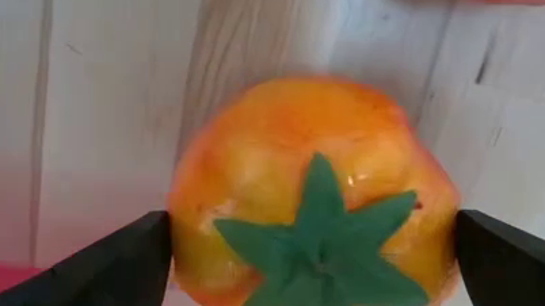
Of the two, the spot at pixel (23, 224) and the spot at pixel (395, 301), the one nearest the camera is the spot at pixel (395, 301).
The distance separating the spot at pixel (246, 73) and the spot at pixel (23, 224) is roughly 95 mm.
The picture puts the spot at pixel (155, 165) at a depth of 150 mm.
Between the spot at pixel (336, 233) and the spot at pixel (246, 73), the one that lies farther from the camera is the spot at pixel (246, 73).
The spot at pixel (336, 233) lies at a distance from the spot at pixel (395, 301) of about 20 mm.
distance from the spot at pixel (155, 165) to the spot at pixel (90, 188) is roughly 24 mm
